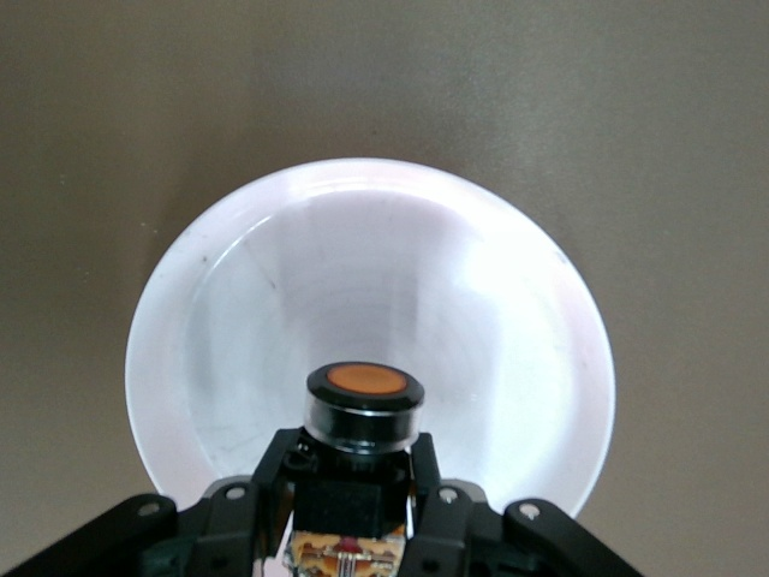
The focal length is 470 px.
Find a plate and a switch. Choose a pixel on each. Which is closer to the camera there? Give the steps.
Plate: at (505, 325), depth: about 17.9 cm
Switch: at (361, 403), depth: about 12.3 cm
Comparison: 12.3 < 17.9
Answer: switch
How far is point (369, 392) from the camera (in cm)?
13.1
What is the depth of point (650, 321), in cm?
18.0
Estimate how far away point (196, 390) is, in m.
0.193
